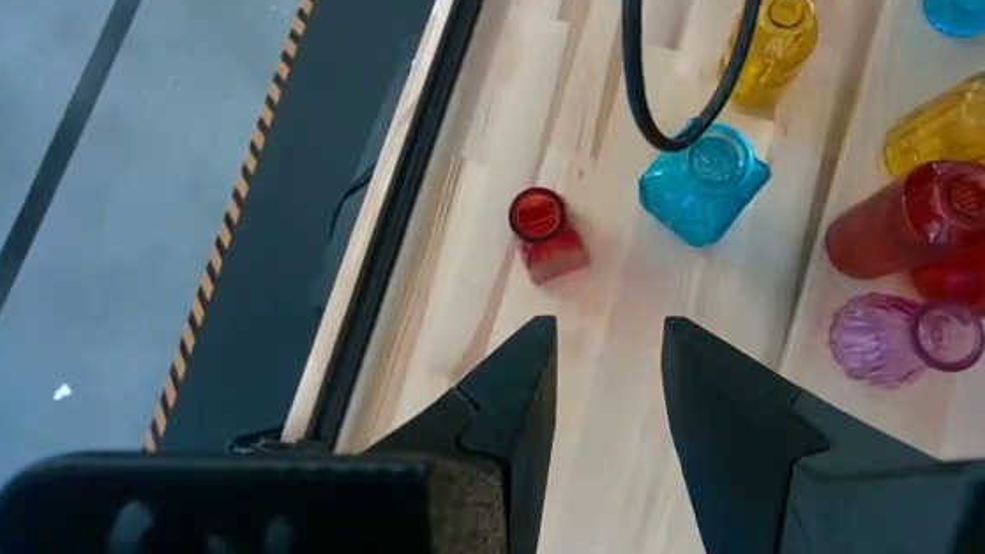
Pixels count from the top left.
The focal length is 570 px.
**After swapping the red vase at 555,254 with the yellow vase at 978,124, is the yellow vase at 978,124 on the right or left side of the red vase at 555,254, as seen by the camera?**
Left.

**Taking x as the pixel column, increasing rightward, which object would argmin over x return: the red vase at 555,254 or the yellow vase at 978,124?**
The red vase.

**For a loop over y counting down from height-1 in top-left-origin pixel coordinates, which is reached first, the red vase at 555,254 or the yellow vase at 978,124?**
The red vase.

